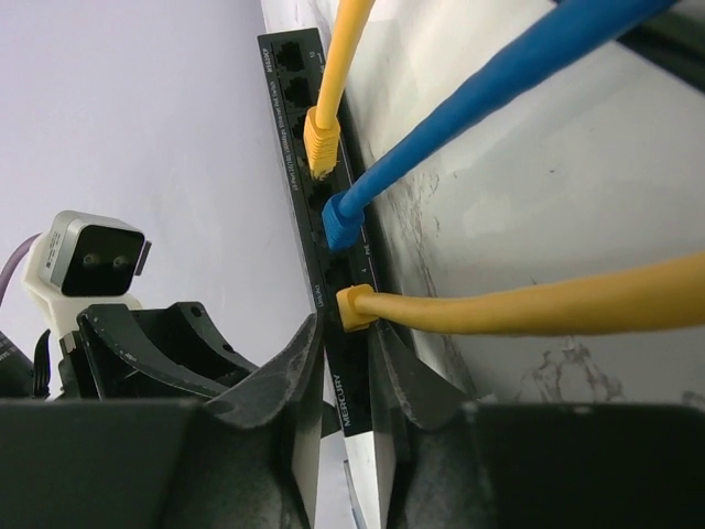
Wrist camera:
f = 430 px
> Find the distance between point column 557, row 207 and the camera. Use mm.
67
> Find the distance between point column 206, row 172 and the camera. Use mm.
474
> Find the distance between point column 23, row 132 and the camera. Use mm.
418
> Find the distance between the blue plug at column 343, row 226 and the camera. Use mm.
137
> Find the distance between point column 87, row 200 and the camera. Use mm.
452
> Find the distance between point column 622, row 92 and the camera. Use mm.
51
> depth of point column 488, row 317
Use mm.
70
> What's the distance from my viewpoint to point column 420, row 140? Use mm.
80
